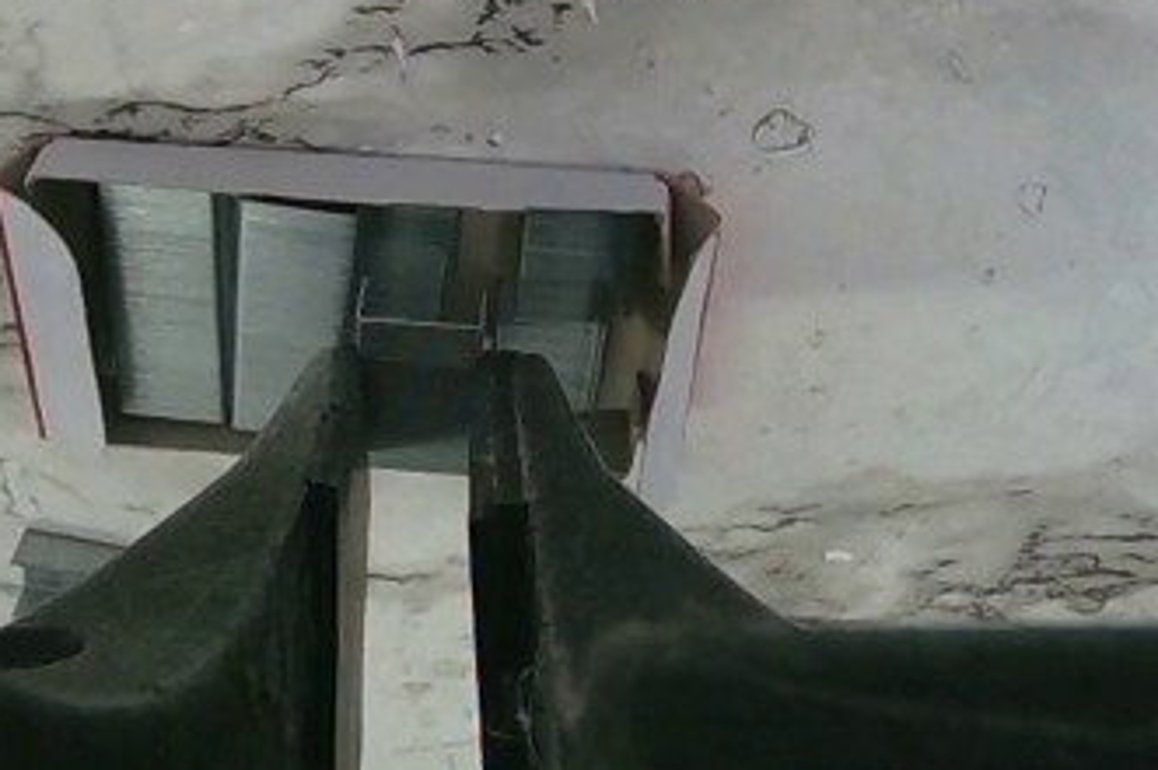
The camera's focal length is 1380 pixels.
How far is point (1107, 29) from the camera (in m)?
0.13
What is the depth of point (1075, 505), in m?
0.17
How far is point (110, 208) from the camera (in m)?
0.14
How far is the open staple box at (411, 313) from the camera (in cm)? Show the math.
Real size ≈ 7.3 cm
Edges: (9, 276), (699, 341)
Size in the image = √((699 - 9)² + (341 - 276)²) = 693 px
Distance = focal length × real size / size in the image = 1380 × 7.3 / 693 = 14.5 cm
